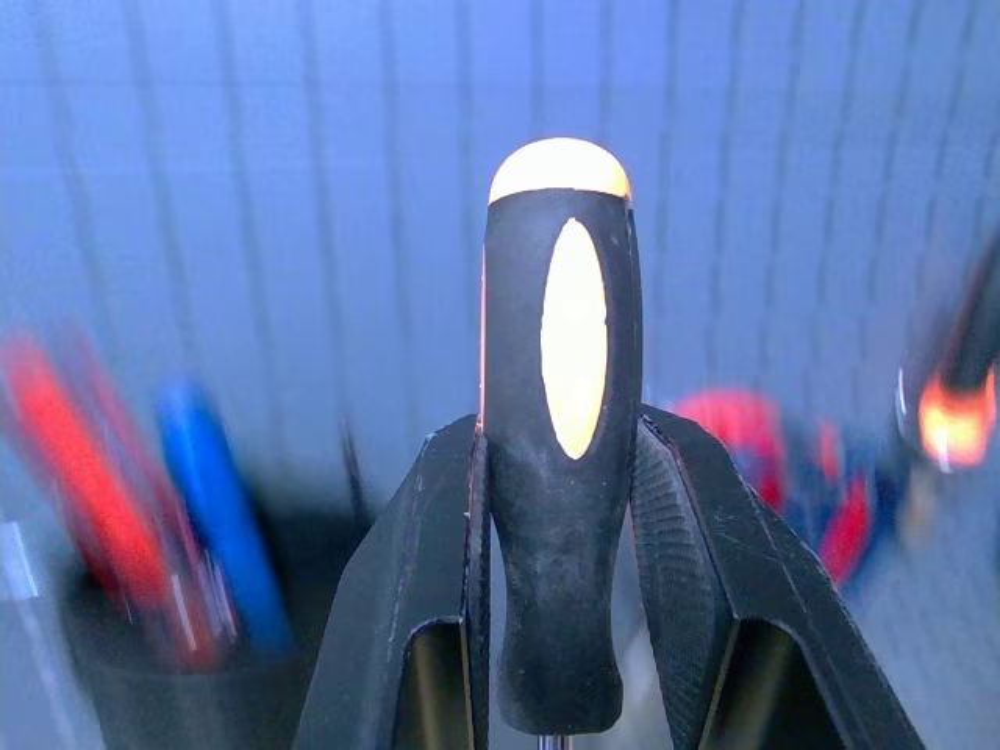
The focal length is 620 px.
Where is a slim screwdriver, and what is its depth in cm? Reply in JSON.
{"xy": [560, 378], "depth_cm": 8.7}
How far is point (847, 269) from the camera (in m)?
0.28
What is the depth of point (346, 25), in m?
0.22
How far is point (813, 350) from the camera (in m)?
0.29
